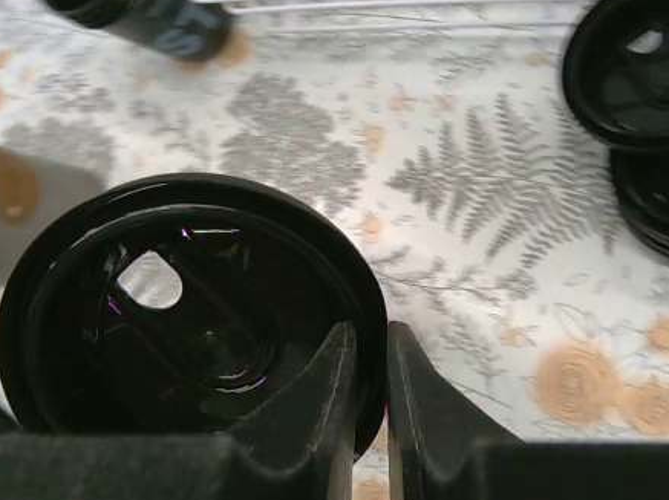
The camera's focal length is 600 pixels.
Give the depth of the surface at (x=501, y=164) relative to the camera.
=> approximately 349 mm
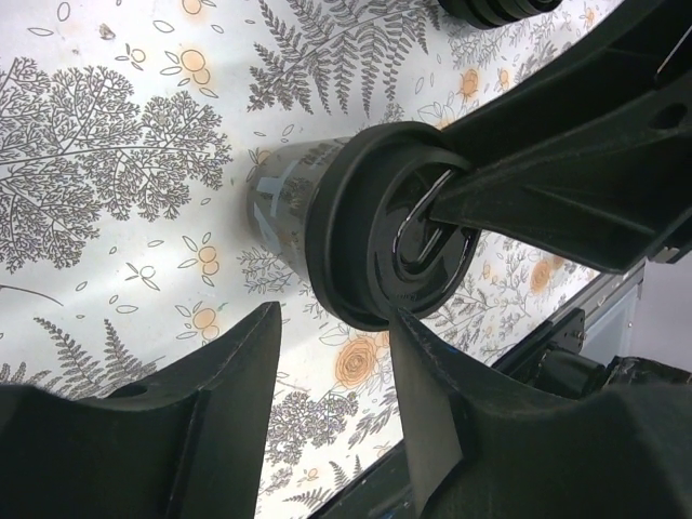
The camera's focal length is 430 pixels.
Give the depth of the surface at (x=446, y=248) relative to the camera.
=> approximately 178 mm
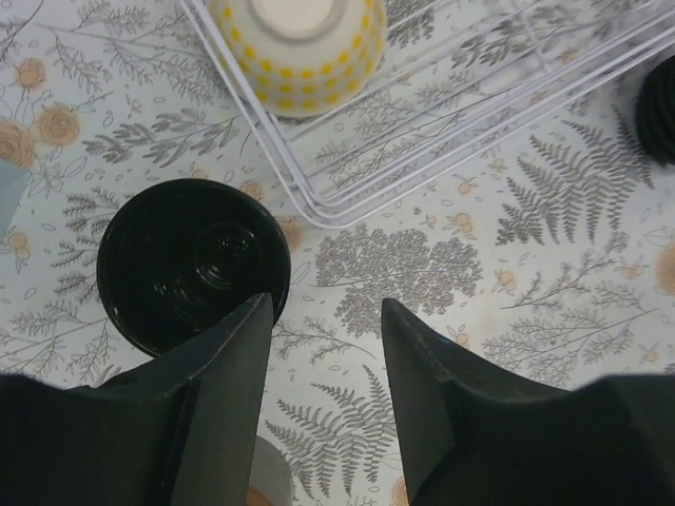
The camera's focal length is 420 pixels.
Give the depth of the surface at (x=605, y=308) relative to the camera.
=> approximately 340 mm
